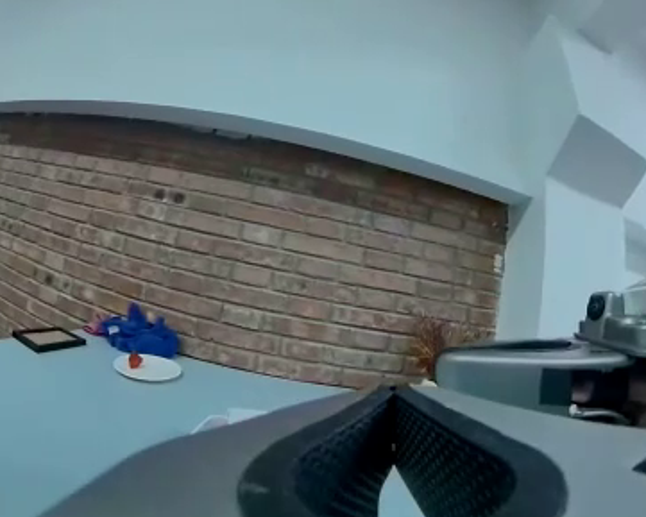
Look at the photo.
The depth of the spot at pixel (475, 163) is 68.0 cm.
Of the two, the spot at pixel (269, 33) and the spot at pixel (577, 301), the one nearest the camera is the spot at pixel (577, 301).
The spot at pixel (566, 92) and the spot at pixel (294, 285) are 100.9 cm apart.
Given the spot at pixel (294, 285) and the spot at pixel (450, 380), the farther one from the lens is the spot at pixel (294, 285).
